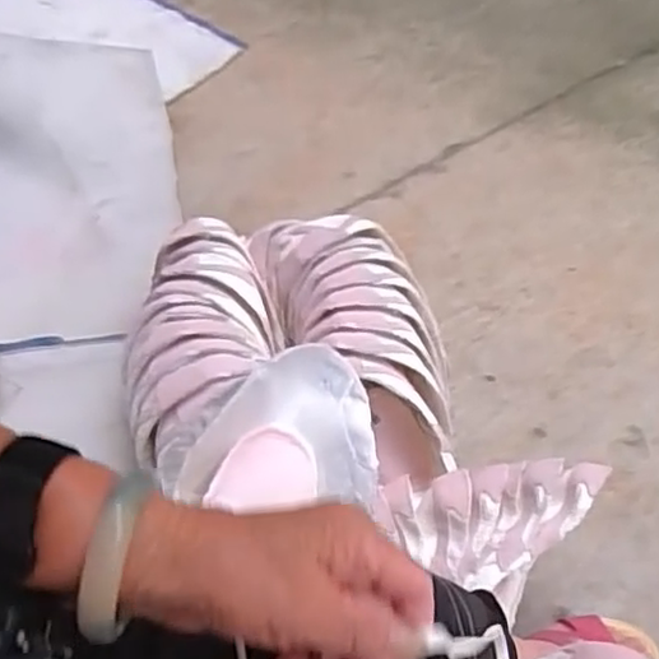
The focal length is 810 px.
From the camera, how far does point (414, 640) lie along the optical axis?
311 millimetres

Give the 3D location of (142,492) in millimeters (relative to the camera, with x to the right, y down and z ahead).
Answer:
(-68, 60, 300)

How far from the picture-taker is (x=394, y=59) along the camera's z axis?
1430 mm

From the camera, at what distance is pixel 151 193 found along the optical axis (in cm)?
120.3

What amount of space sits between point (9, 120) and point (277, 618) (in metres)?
1.159

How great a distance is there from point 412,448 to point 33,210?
2.259ft

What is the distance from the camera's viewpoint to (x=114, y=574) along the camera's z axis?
11.41 inches

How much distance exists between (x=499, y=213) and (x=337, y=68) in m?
0.436

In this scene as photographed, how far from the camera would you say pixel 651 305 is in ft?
3.418

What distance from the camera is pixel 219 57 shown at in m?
1.427

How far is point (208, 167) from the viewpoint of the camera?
1.262 m

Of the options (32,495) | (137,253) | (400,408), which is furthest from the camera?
(137,253)

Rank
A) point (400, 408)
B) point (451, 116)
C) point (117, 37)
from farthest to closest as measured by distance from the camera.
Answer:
1. point (117, 37)
2. point (451, 116)
3. point (400, 408)

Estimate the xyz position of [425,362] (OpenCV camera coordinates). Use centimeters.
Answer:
(10.2, 3.6, 85.5)

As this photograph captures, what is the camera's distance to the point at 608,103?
53.06 inches

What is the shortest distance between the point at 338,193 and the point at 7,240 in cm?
47.2

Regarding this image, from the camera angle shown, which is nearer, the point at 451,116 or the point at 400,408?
the point at 400,408

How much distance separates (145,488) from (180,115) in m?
1.136

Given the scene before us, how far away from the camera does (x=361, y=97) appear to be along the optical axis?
1366 millimetres

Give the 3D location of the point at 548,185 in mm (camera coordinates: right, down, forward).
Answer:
(326, -210, 1212)

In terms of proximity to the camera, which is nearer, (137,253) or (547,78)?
(137,253)

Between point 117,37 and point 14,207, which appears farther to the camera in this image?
point 117,37

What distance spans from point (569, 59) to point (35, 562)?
133.8 centimetres
